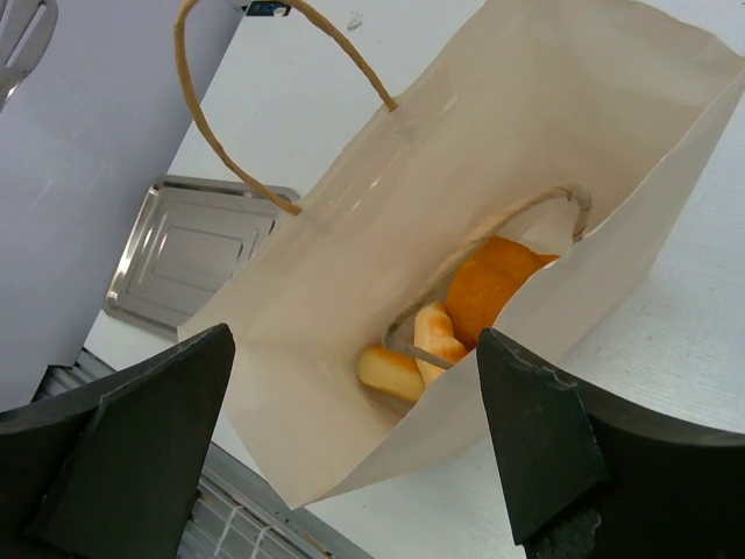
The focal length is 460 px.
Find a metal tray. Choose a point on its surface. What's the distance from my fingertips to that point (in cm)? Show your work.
Where the fingertips would meet: at (353, 337), depth ≈ 14.9 cm
Metal tray: at (200, 227), depth ≈ 73.0 cm
Ahead = object depth - fingertip depth = 73.0 - 14.9 = 58.1 cm
Right of the fingertips ≈ -27.0 cm
Down from the fingertips ≈ -11.1 cm
Straight-line distance = sqrt(ahead^2 + right^2 + down^2) = sqrt(58.1^2 + (-27.0)^2 + (-11.1)^2) = 65.0 cm
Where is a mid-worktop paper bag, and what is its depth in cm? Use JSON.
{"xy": [607, 96], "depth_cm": 26.3}
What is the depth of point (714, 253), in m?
0.42
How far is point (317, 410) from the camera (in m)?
0.28
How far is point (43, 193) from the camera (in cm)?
69.8
